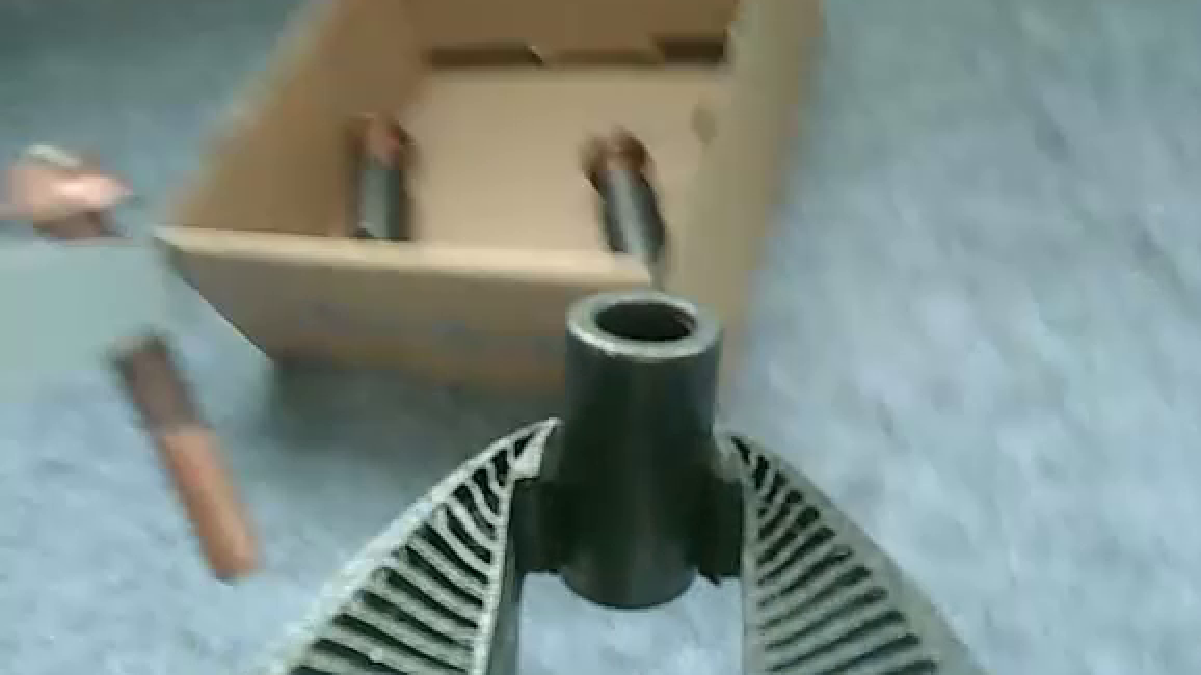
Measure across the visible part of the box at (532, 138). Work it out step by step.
Actual span ~ 17.5 cm
Endpoints: (193, 182), (797, 104)
Span in the image = sqrt((797 - 193)**2 + (182 - 104)**2) = 609 px
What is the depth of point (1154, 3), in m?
0.273
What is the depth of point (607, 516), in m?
0.106
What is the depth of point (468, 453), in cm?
23.7
